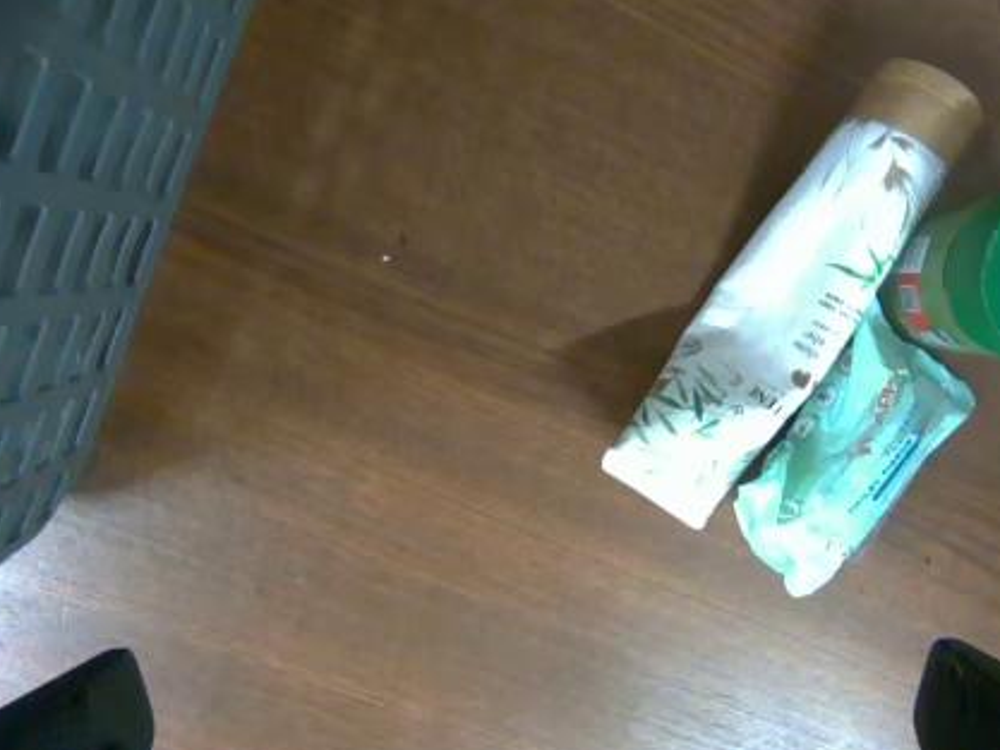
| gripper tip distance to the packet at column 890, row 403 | 27.5 centimetres |
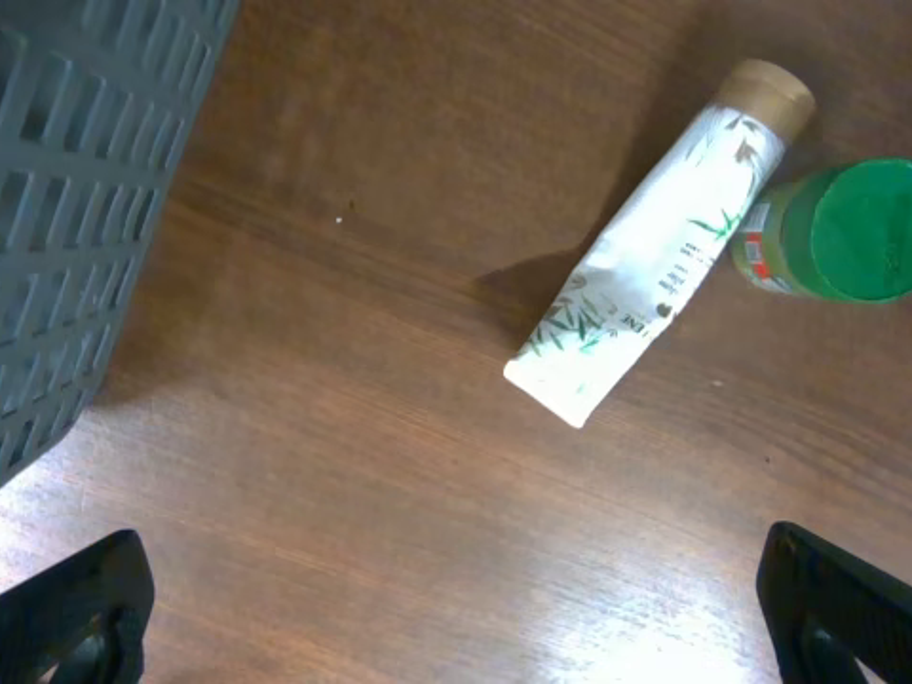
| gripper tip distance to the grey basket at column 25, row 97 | 18.2 centimetres |
